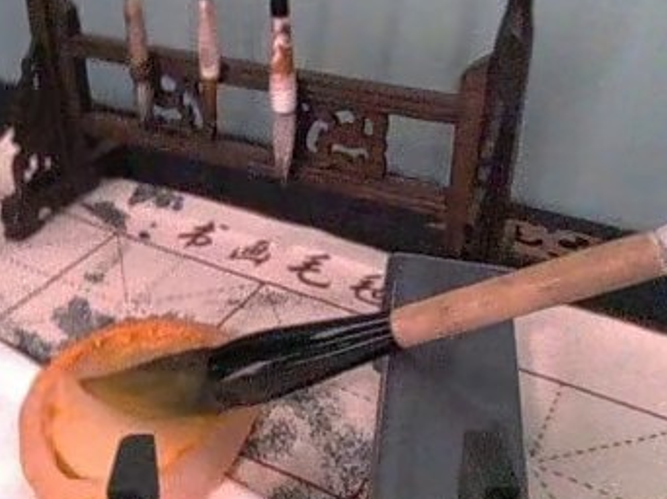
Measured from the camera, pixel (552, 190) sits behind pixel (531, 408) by 13.5 cm.
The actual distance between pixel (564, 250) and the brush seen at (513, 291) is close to 20.4 cm.
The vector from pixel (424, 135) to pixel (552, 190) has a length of 8.4 cm.
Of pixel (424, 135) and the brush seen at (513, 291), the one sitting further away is pixel (424, 135).
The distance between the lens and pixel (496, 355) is 26.0 cm.
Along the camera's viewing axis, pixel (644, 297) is 39.0 cm out.
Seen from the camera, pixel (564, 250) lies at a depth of 42.1 cm.
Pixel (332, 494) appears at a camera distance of 28.9 cm.
